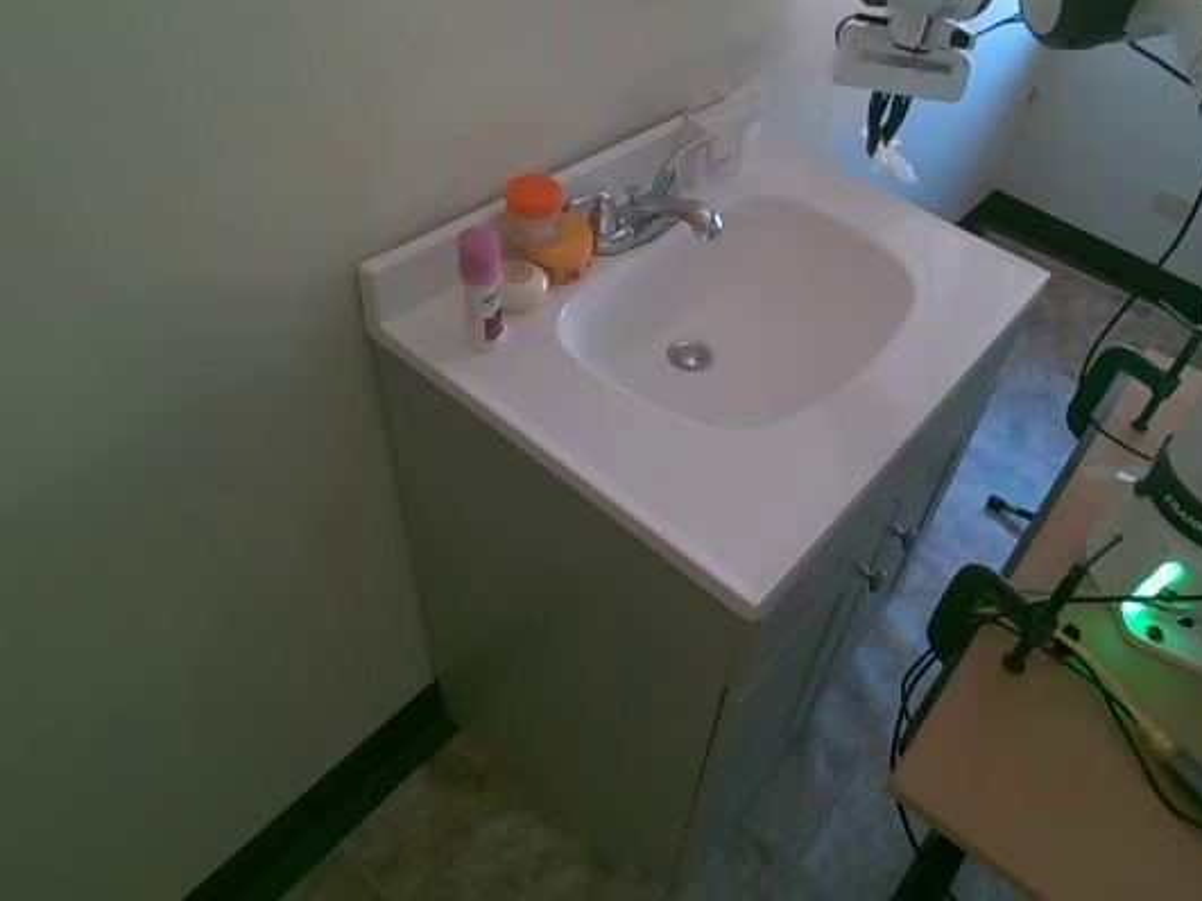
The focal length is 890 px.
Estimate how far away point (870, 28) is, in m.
1.211
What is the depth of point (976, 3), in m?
1.080
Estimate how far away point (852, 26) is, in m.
1.206
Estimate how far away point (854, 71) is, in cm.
122.8
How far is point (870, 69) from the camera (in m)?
1.229
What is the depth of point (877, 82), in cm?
124.1
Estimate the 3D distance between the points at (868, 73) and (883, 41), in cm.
4.6
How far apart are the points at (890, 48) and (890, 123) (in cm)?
11.1
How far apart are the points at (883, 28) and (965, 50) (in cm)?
11.9
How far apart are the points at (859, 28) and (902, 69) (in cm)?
8.3
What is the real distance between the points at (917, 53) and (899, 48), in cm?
2.6
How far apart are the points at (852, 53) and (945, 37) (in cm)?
12.5
